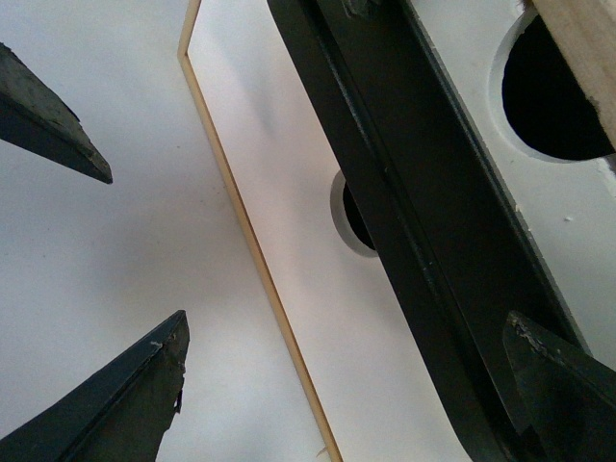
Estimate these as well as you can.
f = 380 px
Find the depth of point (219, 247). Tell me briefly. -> Depth: 0.25 meters.
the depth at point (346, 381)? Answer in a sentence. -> The depth is 0.20 meters.
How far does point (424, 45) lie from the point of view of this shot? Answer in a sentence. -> That's 0.11 meters.
